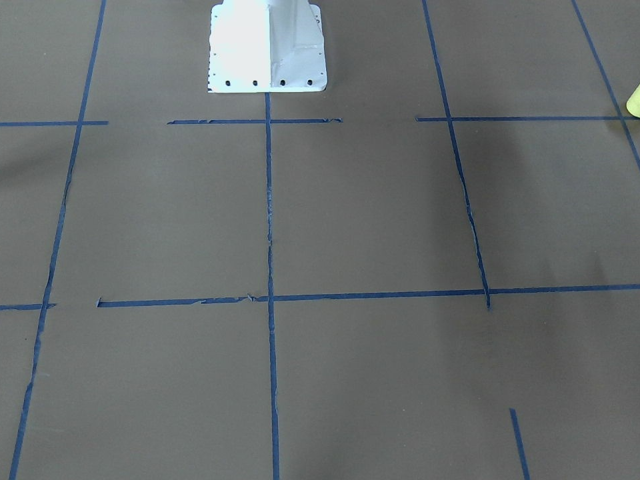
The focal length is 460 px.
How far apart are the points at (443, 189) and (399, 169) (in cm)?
10.0
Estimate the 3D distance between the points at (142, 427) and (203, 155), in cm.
52.7
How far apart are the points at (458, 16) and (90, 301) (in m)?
1.07
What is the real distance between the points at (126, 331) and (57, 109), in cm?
52.0
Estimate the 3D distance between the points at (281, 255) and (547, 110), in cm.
70.1
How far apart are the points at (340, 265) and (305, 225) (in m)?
0.11
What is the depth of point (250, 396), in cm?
76.5
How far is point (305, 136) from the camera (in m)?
0.98
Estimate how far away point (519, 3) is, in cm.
118.7
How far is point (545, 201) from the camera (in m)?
0.95
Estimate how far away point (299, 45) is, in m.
1.06
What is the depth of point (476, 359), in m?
0.81
